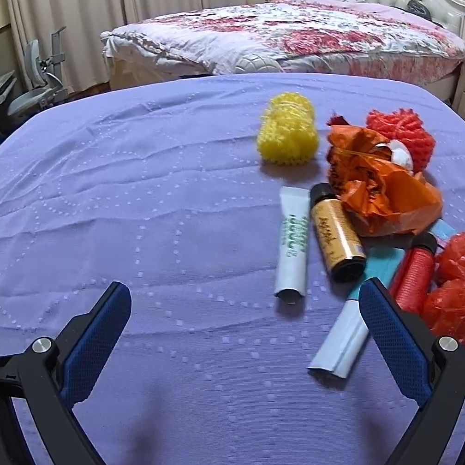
Which way could the red bottle at (415, 274) slide in the image and risk hitting the white tube, left or right?
left
Suppose the white tube was accidentally set down in the red bottle at (415, 274)'s spot. To return it, should it go left or right in this view?
left
Suppose a robot drags the crumpled red bag at (462, 288) a little to the left. Relative to the image, is that away from the centre or toward the centre?
toward the centre
